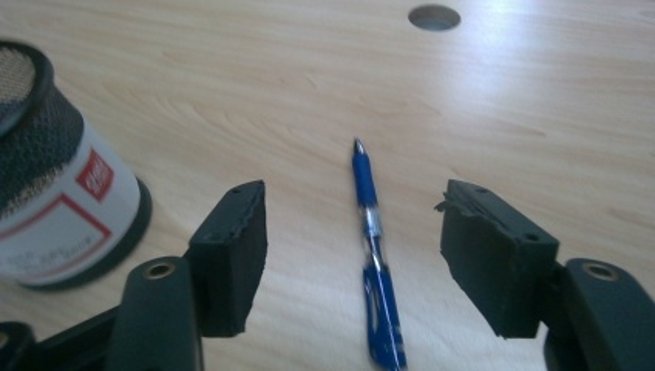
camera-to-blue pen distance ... 17.6 cm
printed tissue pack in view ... False
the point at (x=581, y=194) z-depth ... 20.2 cm
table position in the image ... (x=541, y=99)
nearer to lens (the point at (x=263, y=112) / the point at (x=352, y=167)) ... The point at (x=352, y=167)
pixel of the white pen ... Not in frame
